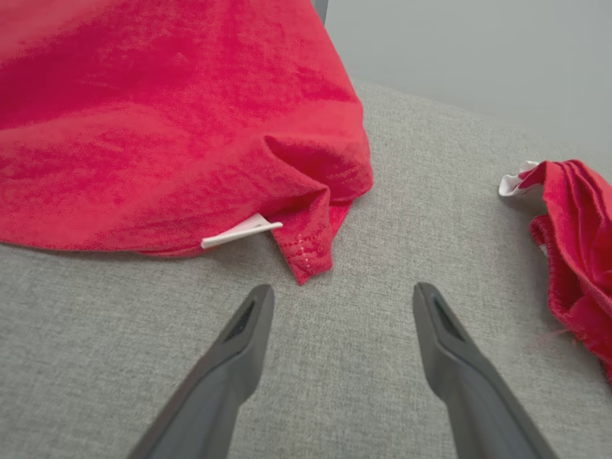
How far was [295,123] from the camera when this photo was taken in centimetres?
17.9

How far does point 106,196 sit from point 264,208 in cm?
6.9

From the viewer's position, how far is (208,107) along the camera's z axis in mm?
196

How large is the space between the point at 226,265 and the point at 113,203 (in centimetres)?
5.3

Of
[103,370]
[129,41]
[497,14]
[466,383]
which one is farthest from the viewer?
[497,14]

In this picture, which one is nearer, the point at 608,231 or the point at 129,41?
the point at 608,231

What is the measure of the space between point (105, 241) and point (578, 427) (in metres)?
0.193

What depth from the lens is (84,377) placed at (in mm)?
108

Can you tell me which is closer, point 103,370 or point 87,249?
point 103,370

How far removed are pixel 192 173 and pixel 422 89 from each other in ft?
1.706

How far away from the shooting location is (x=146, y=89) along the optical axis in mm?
196

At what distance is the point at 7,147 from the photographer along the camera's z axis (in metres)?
0.150

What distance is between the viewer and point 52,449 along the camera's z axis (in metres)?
0.095

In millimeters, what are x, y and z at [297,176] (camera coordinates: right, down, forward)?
(-3, -20, 133)

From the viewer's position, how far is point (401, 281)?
148 mm

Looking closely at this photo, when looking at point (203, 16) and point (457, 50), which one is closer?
point (203, 16)

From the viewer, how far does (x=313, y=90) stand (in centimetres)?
19.6

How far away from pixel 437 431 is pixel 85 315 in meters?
0.126

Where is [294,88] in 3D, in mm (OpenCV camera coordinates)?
(-6, -76, 197)

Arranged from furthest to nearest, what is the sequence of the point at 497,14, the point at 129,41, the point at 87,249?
the point at 497,14, the point at 129,41, the point at 87,249

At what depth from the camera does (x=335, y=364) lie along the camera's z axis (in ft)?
0.391

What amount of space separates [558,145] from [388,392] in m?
0.270

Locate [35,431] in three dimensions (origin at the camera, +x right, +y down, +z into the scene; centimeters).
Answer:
(-7.7, 5.7, 9.7)
